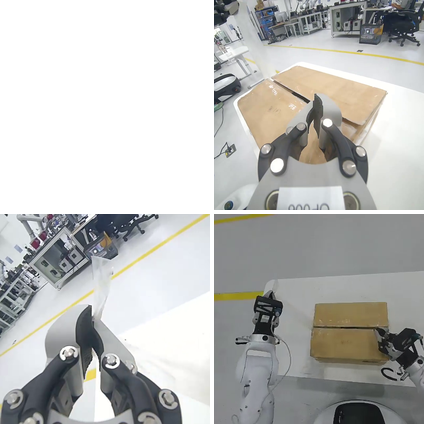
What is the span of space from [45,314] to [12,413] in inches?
133.00

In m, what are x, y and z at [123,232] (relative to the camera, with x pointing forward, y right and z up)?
(2.945, 0.341, 1.612)

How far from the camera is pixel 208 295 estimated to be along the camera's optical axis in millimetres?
525

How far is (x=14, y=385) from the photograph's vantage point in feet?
7.371

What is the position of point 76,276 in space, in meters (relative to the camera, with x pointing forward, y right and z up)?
(3.400, -0.610, 0.921)

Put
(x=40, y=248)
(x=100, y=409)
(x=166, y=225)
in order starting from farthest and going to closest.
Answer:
(x=40, y=248), (x=166, y=225), (x=100, y=409)

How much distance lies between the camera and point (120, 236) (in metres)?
3.153

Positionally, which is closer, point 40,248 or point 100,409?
point 100,409

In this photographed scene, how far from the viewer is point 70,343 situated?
105 millimetres

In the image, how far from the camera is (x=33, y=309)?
13.442ft

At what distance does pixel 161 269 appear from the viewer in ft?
5.793

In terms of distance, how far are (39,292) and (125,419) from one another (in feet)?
16.844

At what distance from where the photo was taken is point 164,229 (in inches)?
89.16

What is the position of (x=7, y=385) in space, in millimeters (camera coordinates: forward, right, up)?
(2395, -1575, -1084)

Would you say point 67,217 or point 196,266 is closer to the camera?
point 196,266

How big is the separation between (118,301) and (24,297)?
13.670 feet

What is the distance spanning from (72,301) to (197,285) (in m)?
1.943

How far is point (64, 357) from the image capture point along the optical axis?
0.089m

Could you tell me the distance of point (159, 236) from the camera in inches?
87.08

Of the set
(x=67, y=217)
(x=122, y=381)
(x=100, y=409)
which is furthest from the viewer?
(x=67, y=217)

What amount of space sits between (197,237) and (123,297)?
99.8cm

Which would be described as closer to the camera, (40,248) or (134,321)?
(134,321)

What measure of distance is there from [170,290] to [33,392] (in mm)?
1589
